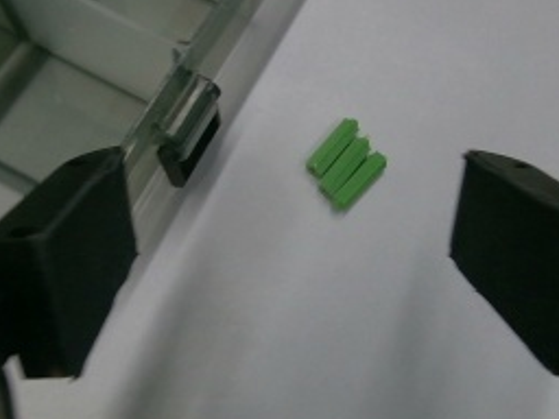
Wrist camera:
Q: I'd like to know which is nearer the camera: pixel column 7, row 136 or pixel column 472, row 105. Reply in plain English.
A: Pixel column 7, row 136, by the look of it.
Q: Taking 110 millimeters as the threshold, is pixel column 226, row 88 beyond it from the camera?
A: yes
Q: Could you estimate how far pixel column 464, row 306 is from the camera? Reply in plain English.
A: 159 millimeters.
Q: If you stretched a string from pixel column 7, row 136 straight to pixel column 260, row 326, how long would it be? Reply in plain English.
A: Just about 102 millimeters.
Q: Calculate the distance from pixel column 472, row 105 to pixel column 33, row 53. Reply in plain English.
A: Best guess: 160 millimeters.
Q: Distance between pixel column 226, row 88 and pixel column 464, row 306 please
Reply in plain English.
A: They're about 111 millimeters apart.
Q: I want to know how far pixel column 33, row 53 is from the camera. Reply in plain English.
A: The camera is 160 millimeters from pixel column 33, row 53.
